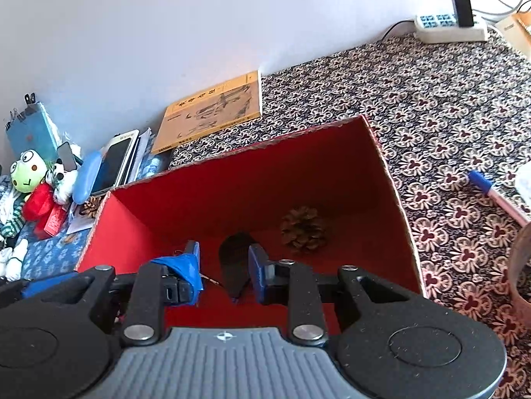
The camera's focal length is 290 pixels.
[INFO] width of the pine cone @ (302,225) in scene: 4.4 cm
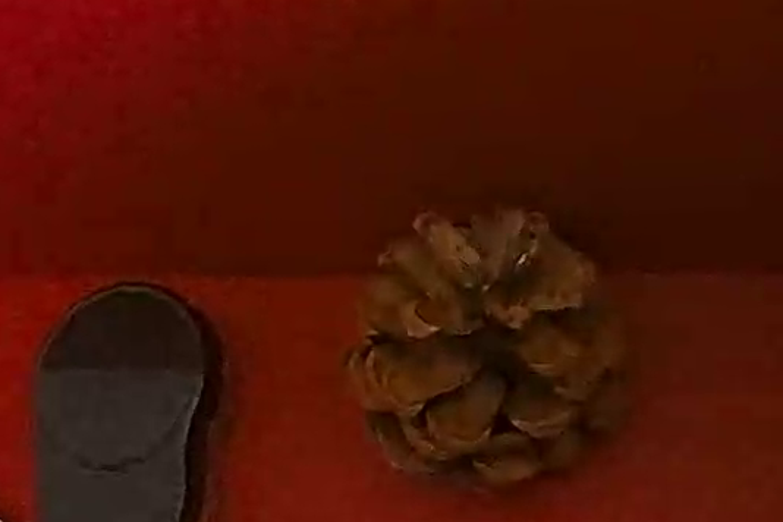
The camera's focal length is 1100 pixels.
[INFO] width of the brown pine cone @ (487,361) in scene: 4.9 cm
